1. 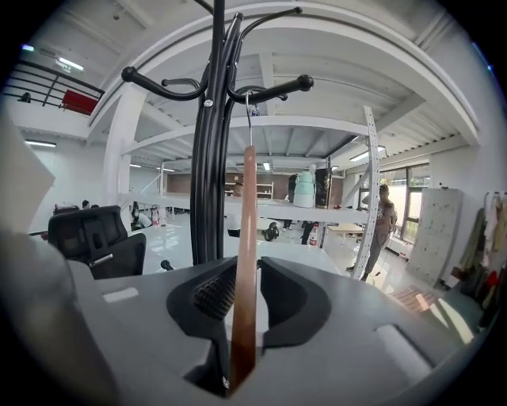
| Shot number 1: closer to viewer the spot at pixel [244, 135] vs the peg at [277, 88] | The peg at [277, 88]. |
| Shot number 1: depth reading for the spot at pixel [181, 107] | 1543 millimetres. |
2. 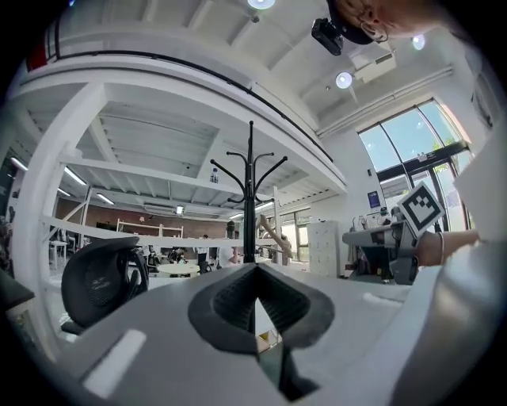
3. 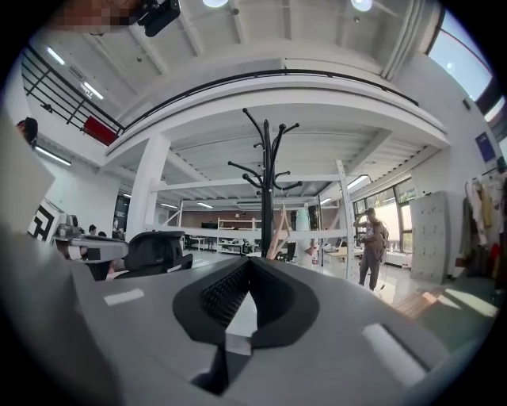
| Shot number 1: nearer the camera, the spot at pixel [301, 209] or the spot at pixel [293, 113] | The spot at pixel [301, 209]. |
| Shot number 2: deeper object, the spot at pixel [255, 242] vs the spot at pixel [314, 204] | The spot at pixel [314, 204]. |
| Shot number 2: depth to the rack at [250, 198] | 537 millimetres. |
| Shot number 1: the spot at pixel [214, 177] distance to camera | 156 millimetres. |
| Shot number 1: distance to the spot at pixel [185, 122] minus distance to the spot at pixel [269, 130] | 1413 millimetres. |
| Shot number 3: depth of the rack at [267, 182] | 484 millimetres. |
